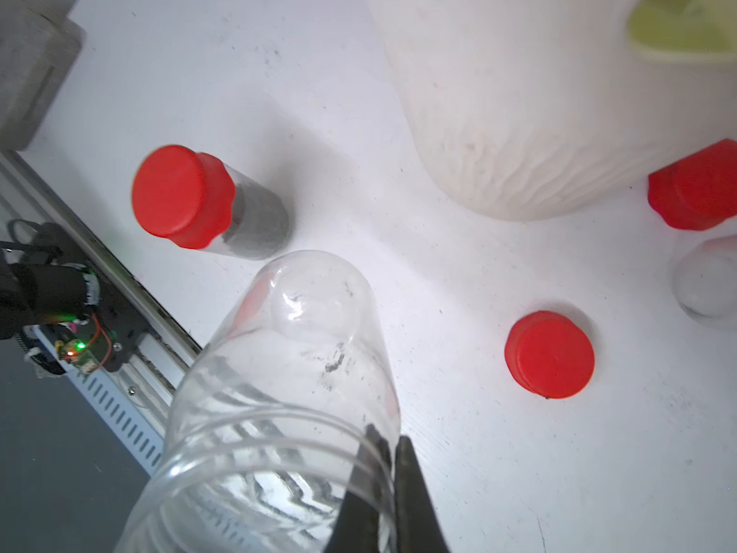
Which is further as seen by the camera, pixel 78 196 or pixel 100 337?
pixel 78 196

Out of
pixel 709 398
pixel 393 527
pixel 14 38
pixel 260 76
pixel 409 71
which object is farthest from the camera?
pixel 14 38

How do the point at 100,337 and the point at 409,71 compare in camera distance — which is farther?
the point at 100,337

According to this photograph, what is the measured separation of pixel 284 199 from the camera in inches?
14.31

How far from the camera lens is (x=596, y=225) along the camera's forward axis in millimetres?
288

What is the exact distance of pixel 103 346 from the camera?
1.298ft

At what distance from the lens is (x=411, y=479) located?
2.98 inches

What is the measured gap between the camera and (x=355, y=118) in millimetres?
349

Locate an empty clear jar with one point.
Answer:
(283, 385)

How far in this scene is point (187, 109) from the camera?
400 millimetres

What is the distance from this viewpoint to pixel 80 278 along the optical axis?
0.39 meters

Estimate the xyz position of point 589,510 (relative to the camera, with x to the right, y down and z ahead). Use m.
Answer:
(0.201, 0.198, 0.279)

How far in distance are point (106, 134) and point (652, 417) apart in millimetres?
673

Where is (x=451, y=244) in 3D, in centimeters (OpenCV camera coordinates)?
(8.5, -3.1, 31.8)

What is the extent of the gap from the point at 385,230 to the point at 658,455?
315 millimetres

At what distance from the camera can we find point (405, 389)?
1.056 ft

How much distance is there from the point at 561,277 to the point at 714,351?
13.8 centimetres

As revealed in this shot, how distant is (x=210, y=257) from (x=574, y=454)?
42.4 centimetres
